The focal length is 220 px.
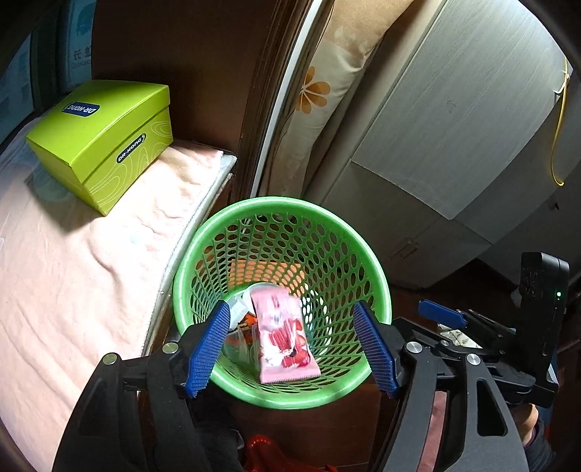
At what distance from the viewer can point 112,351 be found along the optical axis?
126mm

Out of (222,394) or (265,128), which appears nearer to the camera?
(265,128)

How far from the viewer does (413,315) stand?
930 millimetres

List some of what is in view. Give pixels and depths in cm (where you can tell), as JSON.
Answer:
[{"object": "green basket", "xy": [189, 271], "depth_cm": 22.4}, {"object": "pink snack wrapper", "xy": [281, 336]}, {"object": "lime-green box", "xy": [102, 142]}, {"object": "pink blanket", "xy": [73, 276]}]

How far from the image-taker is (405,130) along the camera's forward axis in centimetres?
39.2

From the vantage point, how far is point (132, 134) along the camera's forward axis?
167mm

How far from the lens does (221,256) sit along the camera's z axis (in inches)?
12.49

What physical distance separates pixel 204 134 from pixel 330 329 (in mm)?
370

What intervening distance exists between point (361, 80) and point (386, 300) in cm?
59.0

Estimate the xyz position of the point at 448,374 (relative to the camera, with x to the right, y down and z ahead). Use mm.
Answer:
(63, 51, 61)

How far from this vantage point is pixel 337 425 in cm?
60.9

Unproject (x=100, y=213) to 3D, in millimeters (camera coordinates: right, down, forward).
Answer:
(-211, -37, 181)

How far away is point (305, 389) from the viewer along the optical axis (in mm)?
223

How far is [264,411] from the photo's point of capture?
22.97 inches

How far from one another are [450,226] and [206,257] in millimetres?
719

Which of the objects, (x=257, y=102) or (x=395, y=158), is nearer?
(x=257, y=102)

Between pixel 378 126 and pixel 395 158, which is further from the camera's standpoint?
pixel 395 158

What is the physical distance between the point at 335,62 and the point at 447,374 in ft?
1.821
